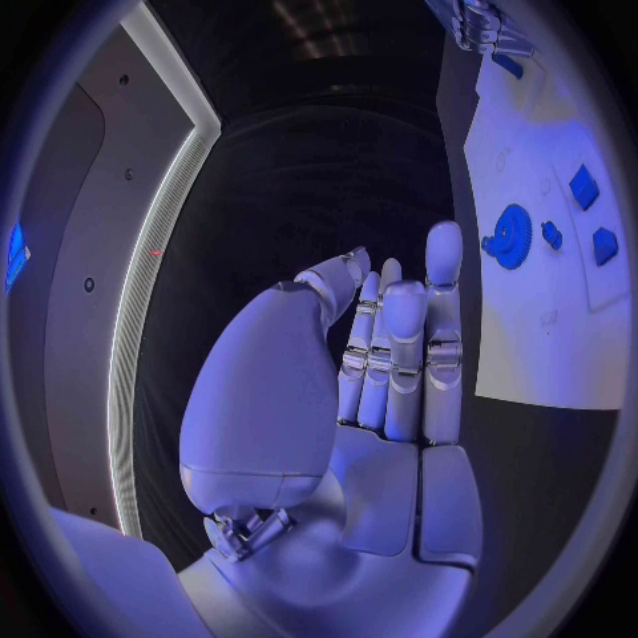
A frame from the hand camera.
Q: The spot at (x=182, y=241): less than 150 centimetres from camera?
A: yep
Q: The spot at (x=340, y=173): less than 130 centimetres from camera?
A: yep
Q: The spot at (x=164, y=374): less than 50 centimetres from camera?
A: nope
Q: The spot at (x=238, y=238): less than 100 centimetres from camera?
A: yep
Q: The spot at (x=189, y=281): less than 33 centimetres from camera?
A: nope
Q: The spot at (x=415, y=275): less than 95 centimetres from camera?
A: yep
